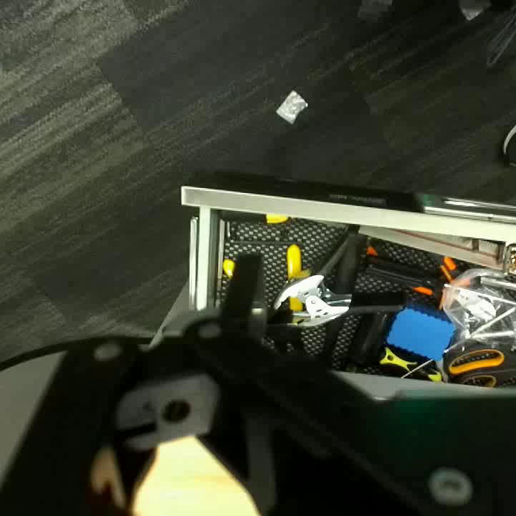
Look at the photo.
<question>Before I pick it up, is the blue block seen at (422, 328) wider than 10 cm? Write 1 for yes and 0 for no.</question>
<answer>0</answer>
